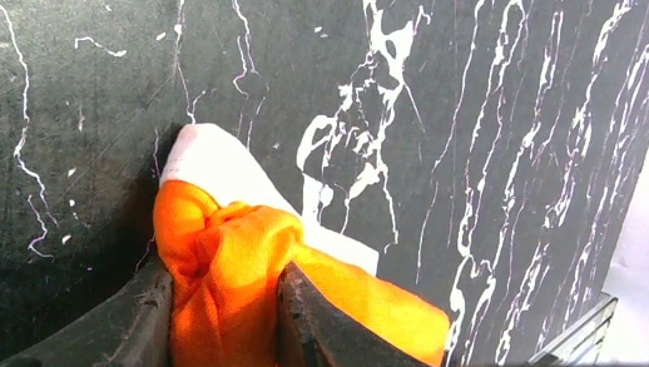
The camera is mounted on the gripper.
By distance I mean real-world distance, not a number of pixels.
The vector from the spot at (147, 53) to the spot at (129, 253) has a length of 0.05 metres.
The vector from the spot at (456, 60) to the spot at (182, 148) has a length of 0.15 metres.
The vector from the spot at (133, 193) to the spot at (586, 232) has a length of 0.48 metres.
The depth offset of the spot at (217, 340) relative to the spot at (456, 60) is -0.13 metres.
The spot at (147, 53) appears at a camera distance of 0.13 metres.
